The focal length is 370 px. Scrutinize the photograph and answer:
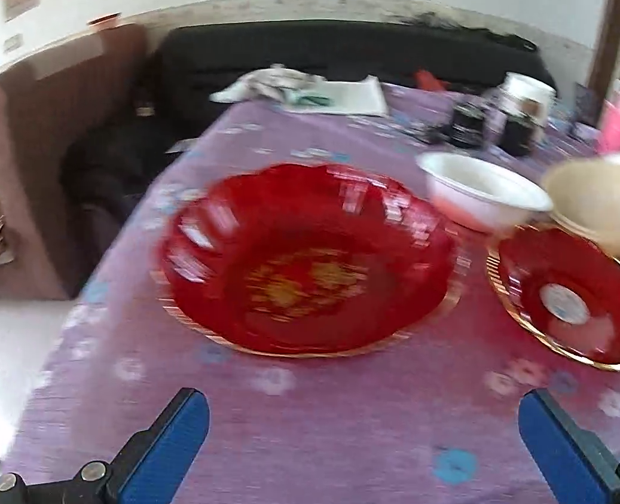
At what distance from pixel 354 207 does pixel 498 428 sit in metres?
0.20

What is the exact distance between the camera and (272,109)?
0.59 m

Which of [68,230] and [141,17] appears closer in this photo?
[68,230]

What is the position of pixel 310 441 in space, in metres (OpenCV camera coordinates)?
(-0.002, 0.099, 0.175)

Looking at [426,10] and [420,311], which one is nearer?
[420,311]

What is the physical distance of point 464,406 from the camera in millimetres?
186

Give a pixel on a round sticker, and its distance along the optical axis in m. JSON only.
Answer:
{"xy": [573, 296], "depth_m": 0.253}

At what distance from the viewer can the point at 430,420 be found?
0.595 ft

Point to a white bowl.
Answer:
(483, 189)

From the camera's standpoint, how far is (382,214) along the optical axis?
0.28m

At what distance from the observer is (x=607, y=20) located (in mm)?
1048

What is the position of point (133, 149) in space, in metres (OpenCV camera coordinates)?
(-0.630, -0.365, 1.160)

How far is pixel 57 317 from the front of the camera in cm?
120.3

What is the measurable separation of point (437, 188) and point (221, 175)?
0.22m

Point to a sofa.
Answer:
(49,150)

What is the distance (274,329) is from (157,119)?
1417 mm

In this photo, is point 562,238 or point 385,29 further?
point 385,29

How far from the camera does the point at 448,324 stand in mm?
239

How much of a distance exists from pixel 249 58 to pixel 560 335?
1.58 m

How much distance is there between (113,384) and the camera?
19.3cm
